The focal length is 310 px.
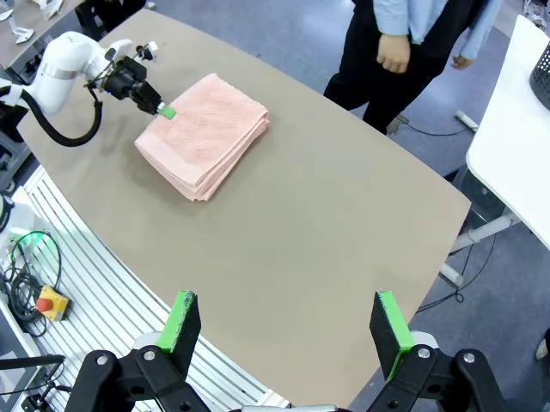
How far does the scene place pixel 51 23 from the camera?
3.654ft

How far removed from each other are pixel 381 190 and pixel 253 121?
313 millimetres

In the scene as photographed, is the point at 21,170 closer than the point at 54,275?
No

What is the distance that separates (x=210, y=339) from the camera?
56.2 cm

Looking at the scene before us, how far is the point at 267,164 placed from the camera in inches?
26.35

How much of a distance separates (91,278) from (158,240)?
1.016 feet

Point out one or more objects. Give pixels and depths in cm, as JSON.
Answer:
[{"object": "towel", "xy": [202, 133], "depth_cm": 63.4}]

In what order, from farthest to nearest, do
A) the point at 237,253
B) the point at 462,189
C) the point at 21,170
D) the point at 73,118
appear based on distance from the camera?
the point at 21,170
the point at 462,189
the point at 73,118
the point at 237,253

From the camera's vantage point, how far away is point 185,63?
764 millimetres

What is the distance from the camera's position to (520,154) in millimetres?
706

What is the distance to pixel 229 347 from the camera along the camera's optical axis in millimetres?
556

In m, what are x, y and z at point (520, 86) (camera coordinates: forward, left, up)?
(0.790, -0.863, 0.445)

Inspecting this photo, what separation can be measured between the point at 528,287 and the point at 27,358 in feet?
7.806

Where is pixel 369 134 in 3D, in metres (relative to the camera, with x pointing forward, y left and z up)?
(0.695, -0.218, 0.182)

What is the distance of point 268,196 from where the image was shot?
2.123 feet

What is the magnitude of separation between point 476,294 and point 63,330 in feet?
6.200

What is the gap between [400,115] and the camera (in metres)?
1.724
